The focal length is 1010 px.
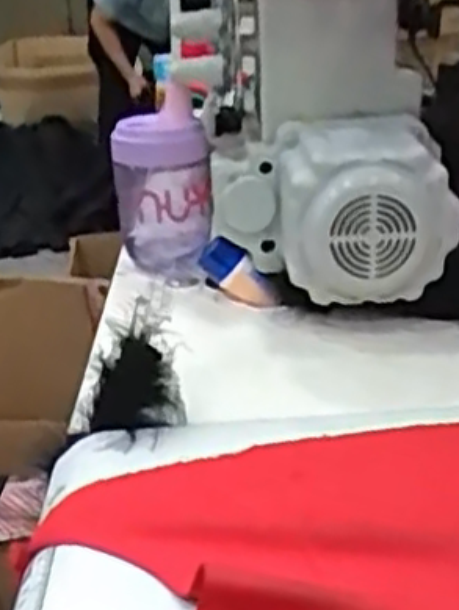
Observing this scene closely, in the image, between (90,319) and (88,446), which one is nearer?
(88,446)

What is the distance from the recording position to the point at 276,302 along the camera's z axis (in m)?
0.79

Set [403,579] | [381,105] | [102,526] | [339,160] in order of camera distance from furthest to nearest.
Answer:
[381,105], [339,160], [102,526], [403,579]

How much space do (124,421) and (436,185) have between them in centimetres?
26.5

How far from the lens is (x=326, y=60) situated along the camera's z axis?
77.7 centimetres

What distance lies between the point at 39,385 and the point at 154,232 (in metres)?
0.73

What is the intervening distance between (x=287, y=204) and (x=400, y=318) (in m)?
0.12

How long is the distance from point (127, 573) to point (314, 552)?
86mm

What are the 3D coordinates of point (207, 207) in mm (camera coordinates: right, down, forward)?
(-18, -79, 845)

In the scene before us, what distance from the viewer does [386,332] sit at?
0.73 metres

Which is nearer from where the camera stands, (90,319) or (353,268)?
(353,268)

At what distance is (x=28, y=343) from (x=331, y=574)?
118.4 cm

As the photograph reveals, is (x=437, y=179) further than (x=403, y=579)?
Yes

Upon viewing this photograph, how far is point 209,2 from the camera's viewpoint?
791 mm

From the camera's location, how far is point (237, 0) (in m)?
0.78

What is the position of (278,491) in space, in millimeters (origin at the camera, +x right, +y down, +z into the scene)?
(24, 93, 499)

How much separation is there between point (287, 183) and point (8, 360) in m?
0.96

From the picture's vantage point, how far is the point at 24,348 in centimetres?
156.0

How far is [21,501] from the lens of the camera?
91.8cm

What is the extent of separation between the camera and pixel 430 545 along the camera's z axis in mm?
446

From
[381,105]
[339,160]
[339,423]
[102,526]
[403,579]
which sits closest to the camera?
[403,579]

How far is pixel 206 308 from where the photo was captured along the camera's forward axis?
81.9 cm

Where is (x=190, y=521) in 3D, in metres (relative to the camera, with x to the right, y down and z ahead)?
(-0.019, 0.104, 0.481)
